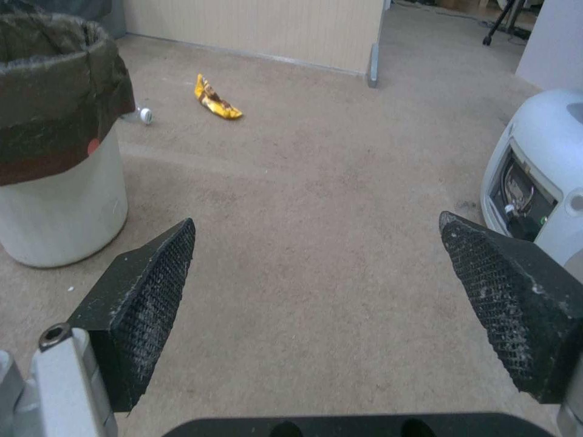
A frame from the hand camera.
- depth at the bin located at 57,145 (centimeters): 40
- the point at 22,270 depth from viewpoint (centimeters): 51
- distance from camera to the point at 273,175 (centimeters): 79
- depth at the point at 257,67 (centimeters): 137
